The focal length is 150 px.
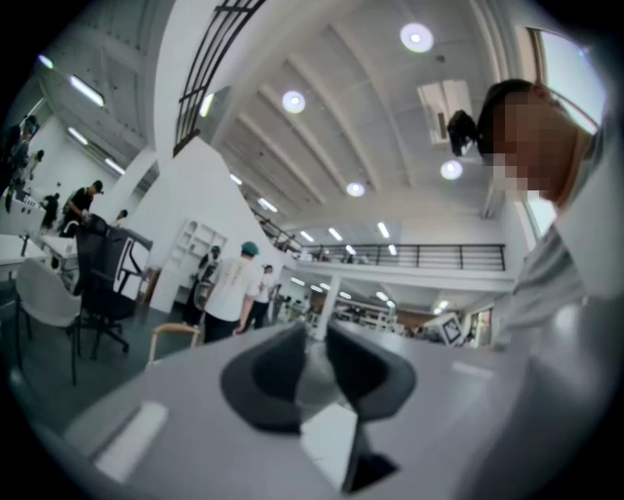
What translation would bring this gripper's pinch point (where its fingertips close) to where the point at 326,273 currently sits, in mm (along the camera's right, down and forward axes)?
(467, 817, 5364)

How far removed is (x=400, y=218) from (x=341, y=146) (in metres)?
3.32

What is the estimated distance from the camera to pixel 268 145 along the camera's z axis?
5.01 metres

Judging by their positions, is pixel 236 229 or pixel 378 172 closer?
pixel 236 229

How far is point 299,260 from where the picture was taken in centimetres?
673.3

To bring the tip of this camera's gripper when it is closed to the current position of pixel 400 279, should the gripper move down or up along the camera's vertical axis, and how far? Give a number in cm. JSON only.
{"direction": "down", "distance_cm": 75.2}

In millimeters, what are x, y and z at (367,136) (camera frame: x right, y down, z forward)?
(1719, -3688, 3865)

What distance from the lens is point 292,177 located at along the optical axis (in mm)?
6490

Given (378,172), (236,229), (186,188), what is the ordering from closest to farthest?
(186,188)
(236,229)
(378,172)

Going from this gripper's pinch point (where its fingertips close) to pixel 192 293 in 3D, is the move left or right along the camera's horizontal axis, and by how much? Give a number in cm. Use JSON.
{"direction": "left", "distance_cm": 209.0}

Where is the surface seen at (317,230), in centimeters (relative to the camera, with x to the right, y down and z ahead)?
(23.9, -124.6, 910.0)

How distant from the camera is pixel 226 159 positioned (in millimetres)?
5765

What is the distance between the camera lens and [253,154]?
570.4 cm

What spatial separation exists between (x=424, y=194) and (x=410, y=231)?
5.239 feet

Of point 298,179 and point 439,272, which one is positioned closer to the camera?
point 439,272

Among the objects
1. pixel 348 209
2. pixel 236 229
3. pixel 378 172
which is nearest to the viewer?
pixel 236 229

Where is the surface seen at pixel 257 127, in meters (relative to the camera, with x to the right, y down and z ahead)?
(-2.139, -4.752, 4.470)

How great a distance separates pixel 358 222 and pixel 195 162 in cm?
576.2

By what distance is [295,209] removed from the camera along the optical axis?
8747 millimetres

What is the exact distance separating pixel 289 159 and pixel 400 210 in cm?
493.1

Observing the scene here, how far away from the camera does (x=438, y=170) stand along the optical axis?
3.64m

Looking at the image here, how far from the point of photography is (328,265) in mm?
5554

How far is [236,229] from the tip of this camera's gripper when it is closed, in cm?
383.5

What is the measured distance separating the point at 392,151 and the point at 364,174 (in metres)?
1.51

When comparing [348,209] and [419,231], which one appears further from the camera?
[348,209]

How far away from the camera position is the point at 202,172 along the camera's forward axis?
2666 mm

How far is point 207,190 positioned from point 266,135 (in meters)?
3.82
